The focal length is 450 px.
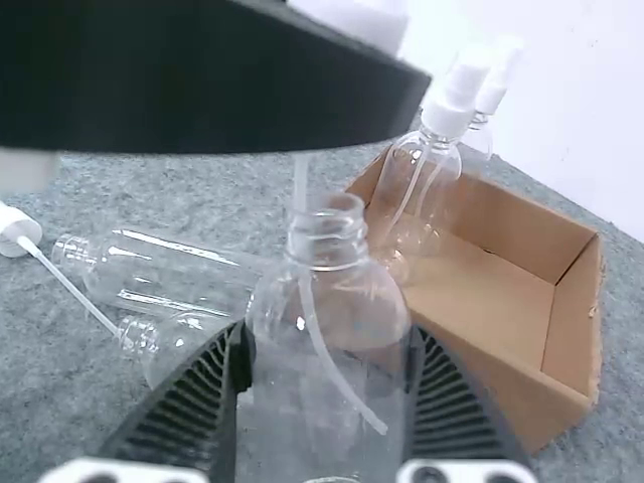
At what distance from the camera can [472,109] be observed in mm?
225

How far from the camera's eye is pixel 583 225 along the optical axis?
1.024 ft

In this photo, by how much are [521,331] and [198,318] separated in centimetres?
20.4

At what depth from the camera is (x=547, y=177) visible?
460 mm

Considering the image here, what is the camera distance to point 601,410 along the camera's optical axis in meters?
0.268

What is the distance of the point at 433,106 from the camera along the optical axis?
0.227 meters

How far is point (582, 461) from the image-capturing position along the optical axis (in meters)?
0.241

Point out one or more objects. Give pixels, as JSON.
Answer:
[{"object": "clear bottle", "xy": [327, 302]}]

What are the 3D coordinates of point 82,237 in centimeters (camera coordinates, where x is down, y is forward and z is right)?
(-0.2, 26.8, -14.7)

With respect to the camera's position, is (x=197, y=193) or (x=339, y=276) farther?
(x=197, y=193)

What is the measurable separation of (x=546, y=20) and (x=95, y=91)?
464 mm

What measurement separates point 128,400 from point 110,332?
0.040 meters

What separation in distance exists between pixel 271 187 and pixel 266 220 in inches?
1.61

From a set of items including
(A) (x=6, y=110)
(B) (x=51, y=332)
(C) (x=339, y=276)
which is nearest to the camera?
(A) (x=6, y=110)

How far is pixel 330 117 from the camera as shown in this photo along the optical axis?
6.5cm

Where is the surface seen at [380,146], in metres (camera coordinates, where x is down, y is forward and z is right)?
(-0.093, 0.441, 0.047)

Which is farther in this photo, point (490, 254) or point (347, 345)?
point (490, 254)

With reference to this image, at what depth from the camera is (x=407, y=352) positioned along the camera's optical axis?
117 millimetres
